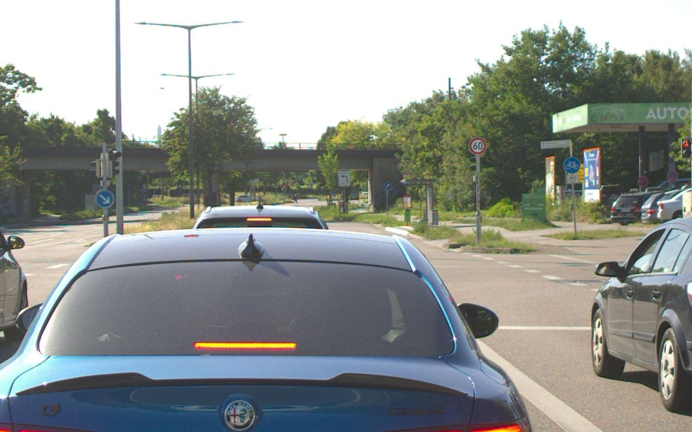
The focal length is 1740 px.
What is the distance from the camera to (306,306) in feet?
15.5

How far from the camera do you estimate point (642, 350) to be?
46.2ft

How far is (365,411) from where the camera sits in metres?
4.53

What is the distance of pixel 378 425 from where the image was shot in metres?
4.58

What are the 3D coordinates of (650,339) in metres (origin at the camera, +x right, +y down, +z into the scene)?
(2.43, 0.98, 13.94)

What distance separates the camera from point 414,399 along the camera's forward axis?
470cm

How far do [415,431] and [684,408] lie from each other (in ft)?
27.7

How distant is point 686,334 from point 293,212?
407 centimetres

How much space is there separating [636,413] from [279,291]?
834cm

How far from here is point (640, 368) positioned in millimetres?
15127

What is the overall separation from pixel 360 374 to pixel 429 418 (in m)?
0.30

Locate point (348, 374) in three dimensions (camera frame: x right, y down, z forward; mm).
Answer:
(5, 437, 4815)

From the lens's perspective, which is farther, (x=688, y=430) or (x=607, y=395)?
(x=607, y=395)

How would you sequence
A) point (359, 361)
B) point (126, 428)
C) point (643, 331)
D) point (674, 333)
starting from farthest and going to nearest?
1. point (643, 331)
2. point (674, 333)
3. point (359, 361)
4. point (126, 428)

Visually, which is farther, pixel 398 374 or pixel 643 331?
pixel 643 331

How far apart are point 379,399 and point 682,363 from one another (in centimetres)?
855

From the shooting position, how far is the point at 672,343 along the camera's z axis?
497 inches

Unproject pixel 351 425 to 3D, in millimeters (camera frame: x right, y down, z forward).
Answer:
(15, 551, 4585)

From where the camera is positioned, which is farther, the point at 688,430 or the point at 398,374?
the point at 688,430

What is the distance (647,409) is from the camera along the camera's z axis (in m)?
13.1

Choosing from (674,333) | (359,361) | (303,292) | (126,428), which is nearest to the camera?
(126,428)

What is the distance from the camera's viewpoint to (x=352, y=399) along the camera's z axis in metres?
4.55

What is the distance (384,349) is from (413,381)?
20cm
